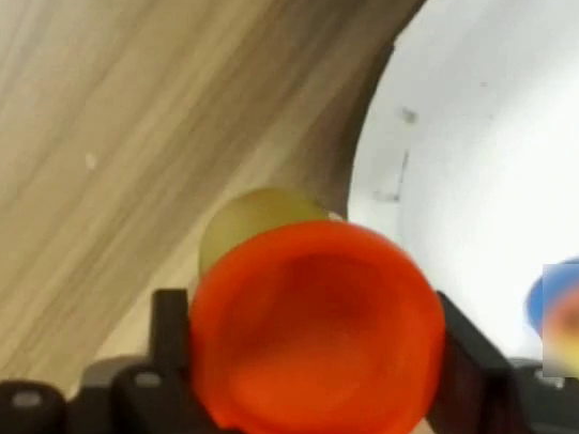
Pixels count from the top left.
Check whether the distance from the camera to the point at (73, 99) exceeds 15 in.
no
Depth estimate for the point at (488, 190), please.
It's about 10.7 in away.
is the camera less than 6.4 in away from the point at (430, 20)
no
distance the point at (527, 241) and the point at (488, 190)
I get 1.0 in.
